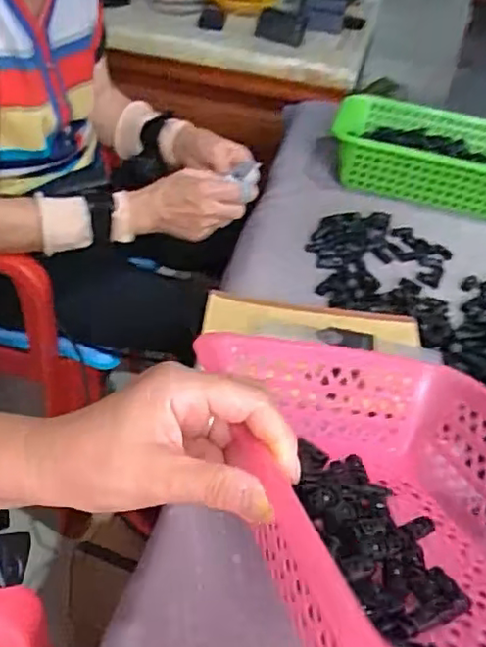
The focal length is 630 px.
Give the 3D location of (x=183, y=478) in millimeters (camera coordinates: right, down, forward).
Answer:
(-28, 71, 278)

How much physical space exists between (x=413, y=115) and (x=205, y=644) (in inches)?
37.13

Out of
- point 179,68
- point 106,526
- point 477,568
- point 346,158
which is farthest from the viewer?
point 179,68

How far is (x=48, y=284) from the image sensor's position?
0.756m

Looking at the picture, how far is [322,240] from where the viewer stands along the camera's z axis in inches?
32.31

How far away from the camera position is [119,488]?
0.916 feet

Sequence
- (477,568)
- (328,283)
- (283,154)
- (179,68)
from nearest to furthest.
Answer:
1. (477,568)
2. (328,283)
3. (283,154)
4. (179,68)

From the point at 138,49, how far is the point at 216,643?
167.5 cm

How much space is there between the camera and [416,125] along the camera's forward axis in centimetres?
108.9

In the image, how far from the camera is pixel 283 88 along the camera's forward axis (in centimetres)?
175.4

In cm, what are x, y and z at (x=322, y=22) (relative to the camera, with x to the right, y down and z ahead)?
(22.6, -91.1, 208.9)

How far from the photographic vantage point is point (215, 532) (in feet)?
1.349

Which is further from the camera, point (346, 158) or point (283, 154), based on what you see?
point (283, 154)

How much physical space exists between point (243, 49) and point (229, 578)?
160.3 centimetres

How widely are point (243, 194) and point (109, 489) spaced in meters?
0.541

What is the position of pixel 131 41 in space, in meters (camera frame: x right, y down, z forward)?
(-0.303, -0.731, 1.710)

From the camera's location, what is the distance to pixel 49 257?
741mm

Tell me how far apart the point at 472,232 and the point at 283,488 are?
0.719m

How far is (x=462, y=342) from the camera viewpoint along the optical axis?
651 mm

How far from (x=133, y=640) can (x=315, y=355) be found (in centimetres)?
24.0

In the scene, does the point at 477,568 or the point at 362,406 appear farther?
the point at 362,406

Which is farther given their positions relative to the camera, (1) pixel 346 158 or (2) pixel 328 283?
(1) pixel 346 158

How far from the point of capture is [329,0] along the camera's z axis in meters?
2.133
